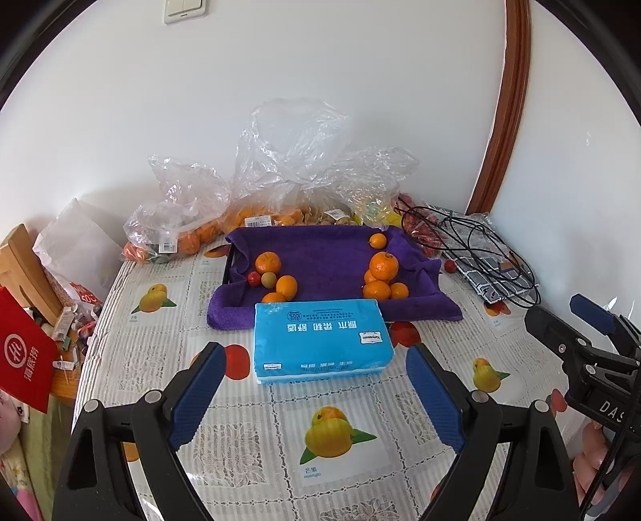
**Question:** How wide should I open the fingers to get around the blue tissue pack at <325, 339>, in centimeters? A rough figure will do. Return JSON.
**Answer:** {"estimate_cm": 9}

**Question:** Guess the length of the blue tissue pack at <325, 339>. I need it in centimeters. A rough figure will do. Return JSON.
**Answer:** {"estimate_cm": 15}

